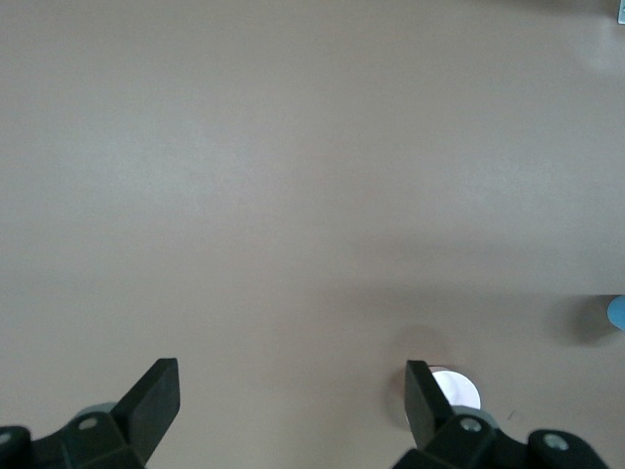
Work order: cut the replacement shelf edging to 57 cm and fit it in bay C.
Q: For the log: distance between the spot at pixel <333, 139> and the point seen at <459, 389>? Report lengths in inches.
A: 17.3 in
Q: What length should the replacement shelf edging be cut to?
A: The shelf edging should be cut to 57 cm.
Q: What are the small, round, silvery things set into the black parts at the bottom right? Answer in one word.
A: Screws
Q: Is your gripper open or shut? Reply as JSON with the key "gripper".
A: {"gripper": "open"}
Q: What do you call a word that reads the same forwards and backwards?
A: A word that reads the same both ways is called a palindrome.
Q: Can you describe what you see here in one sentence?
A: Two black gripper fingers reach in from the bottom over a mostly bare beige surface, with a white rounded object partly behind the right finger and bits of blue objects at the right edge.
